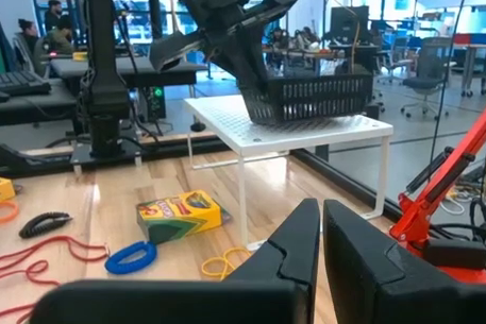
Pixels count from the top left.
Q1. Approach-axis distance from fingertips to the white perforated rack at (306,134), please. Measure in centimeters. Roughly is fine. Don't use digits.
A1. thirty centimetres

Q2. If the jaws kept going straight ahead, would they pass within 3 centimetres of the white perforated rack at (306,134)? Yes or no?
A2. no

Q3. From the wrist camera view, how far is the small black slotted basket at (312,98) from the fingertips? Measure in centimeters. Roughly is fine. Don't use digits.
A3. thirty centimetres

